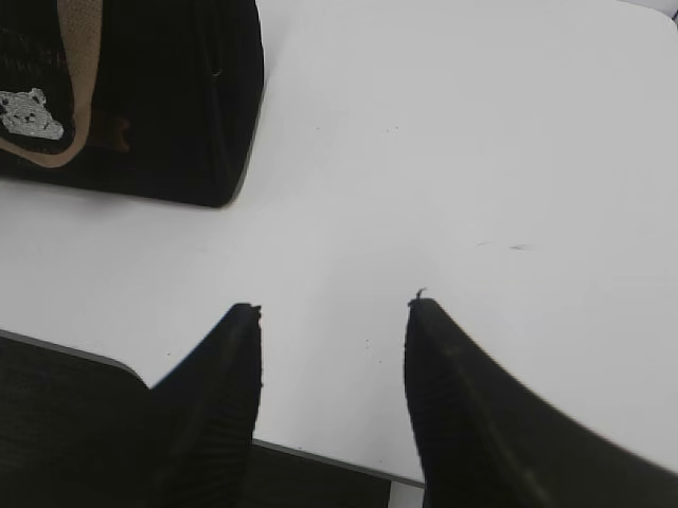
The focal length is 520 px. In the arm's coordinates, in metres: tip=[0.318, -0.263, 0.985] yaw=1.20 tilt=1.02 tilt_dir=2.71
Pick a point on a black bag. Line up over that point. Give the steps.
Black bag: at (159, 106)
Spot straight below the gripper: (295, 489)
Error right in the image ≈ -0.096 m
Error up in the image ≈ 0.211 m
Image right, in the arm's axes = (cos(yaw), sin(yaw)) = (cos(1.20), sin(1.20)) = (0.362, 0.932)
Image up, in the arm's axes = (-sin(yaw), cos(yaw)) = (-0.932, 0.362)
Move = error right * image right + error up * image up = -0.096 * (0.362, 0.932) + 0.211 * (-0.932, 0.362) = (-0.231, -0.013) m
Target = tip + move = (0.318, -0.263) + (-0.231, -0.013) = (0.087, -0.276) m
Distance to move = sqrt((-0.231)^2 + (-0.013)^2) = 0.231 m
Already lined up (within 0.02 m)? 0.231 >= 0.02, so no
